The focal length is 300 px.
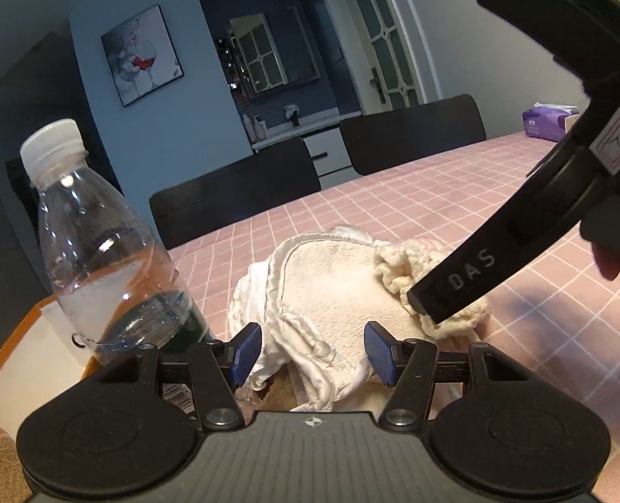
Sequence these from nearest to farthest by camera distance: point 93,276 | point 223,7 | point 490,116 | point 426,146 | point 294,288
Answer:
point 93,276 → point 294,288 → point 426,146 → point 490,116 → point 223,7

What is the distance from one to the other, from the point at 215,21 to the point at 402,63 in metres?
1.531

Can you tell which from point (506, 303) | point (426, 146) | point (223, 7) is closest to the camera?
point (506, 303)

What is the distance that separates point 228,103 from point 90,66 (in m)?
1.034

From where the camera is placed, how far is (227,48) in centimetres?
184.6

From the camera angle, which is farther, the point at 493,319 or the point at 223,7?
the point at 223,7

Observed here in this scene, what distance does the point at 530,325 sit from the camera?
0.191 metres

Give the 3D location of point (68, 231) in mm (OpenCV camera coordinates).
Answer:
(-101, -9, 98)

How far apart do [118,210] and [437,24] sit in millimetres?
1251

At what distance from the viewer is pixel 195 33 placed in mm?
1416

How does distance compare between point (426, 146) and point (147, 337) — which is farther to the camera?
point (426, 146)

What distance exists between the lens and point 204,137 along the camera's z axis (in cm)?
169.7

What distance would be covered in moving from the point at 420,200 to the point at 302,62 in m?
2.188

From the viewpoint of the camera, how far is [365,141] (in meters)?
0.730

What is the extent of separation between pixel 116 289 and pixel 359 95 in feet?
6.617

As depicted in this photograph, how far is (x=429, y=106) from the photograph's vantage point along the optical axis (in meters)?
0.721

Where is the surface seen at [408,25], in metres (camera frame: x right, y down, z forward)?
(0.406, -0.950, 0.969)

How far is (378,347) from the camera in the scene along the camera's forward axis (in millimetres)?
123

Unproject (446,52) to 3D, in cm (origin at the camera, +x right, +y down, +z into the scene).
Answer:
(51.3, -76.1, 89.3)

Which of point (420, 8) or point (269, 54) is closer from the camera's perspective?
point (420, 8)

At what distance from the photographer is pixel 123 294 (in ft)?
0.355

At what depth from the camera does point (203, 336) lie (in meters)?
0.142

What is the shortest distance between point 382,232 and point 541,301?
23.5 centimetres
